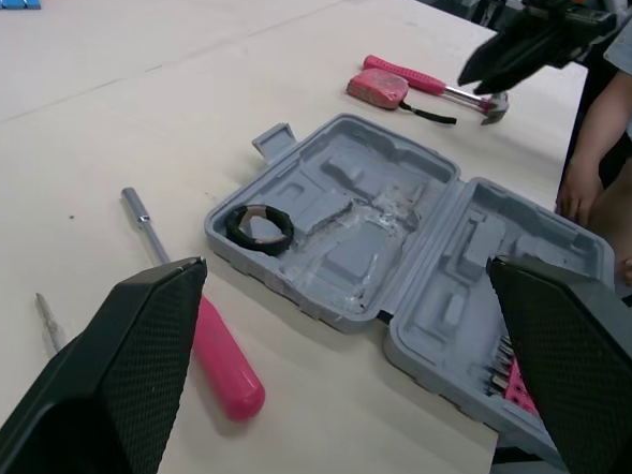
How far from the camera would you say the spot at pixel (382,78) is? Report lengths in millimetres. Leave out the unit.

474

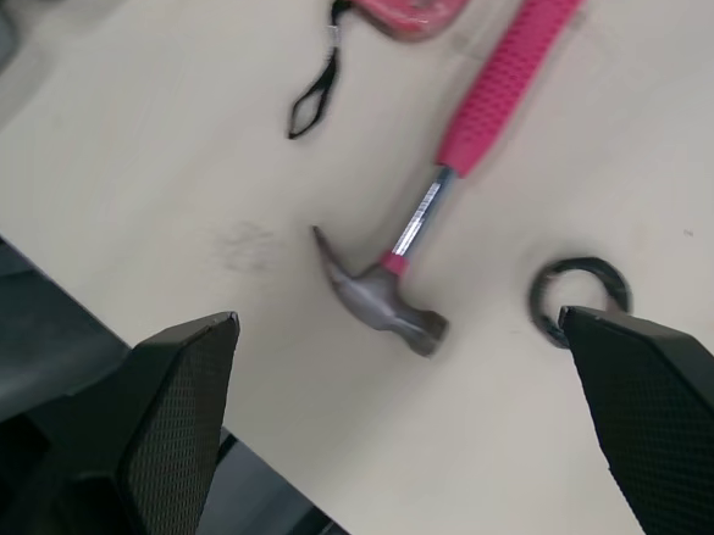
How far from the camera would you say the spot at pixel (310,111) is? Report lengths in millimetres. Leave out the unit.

215

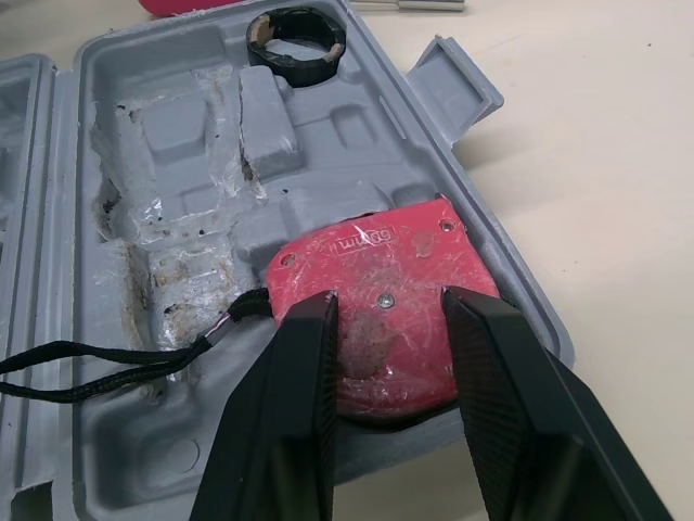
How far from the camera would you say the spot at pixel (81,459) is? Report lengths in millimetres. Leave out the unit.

98

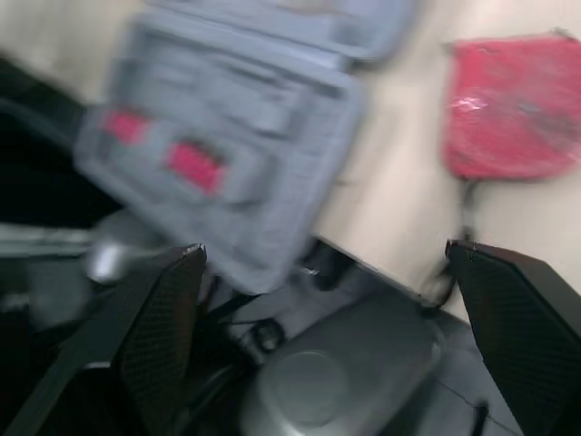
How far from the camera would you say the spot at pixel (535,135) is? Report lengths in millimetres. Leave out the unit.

141

